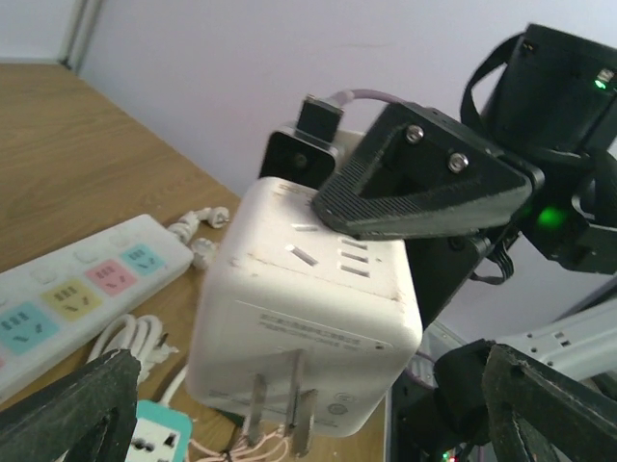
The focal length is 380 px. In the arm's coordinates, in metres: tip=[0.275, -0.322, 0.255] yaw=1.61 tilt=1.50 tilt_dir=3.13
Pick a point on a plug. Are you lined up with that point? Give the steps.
Plug: pixel (161, 433)
Where the gripper would land, going straight down: (310, 370)
Gap right in the image ~ 0.012 m (as if seen from straight overhead; perspective puts the point's pixel left of the landing spot)
Gap up in the image ~ 0.096 m (as if seen from straight overhead; perspective puts the point's pixel below the landing spot)
Image right, in the arm's axes = (cos(yaw), sin(yaw)) = (cos(1.61), sin(1.61)) = (-0.039, 0.999)
Image up, in the arm's axes = (-sin(yaw), cos(yaw)) = (-0.999, -0.039)
Move = gap right * image right + gap up * image up = 0.012 * (-0.039, 0.999) + 0.096 * (-0.999, -0.039) = (-0.096, 0.008) m
Goal = tip + move = (0.275, -0.322) + (-0.096, 0.008) = (0.179, -0.314) m
Distance to move = sqrt((-0.096)**2 + 0.008**2) = 0.096 m
Lined up (within 0.02 m)? 0.096 >= 0.02, so no
